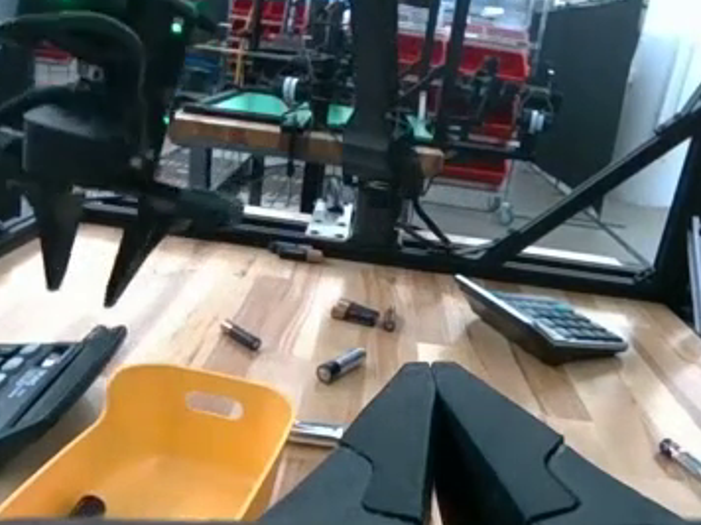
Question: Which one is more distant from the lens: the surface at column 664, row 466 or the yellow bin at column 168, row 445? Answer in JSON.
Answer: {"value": "surface at column 664, row 466"}

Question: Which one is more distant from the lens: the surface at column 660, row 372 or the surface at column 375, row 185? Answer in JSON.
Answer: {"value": "surface at column 375, row 185"}

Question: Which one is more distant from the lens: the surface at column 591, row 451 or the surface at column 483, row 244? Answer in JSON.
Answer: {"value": "surface at column 483, row 244"}

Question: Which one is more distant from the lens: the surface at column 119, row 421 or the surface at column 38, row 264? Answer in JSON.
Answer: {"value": "surface at column 38, row 264"}

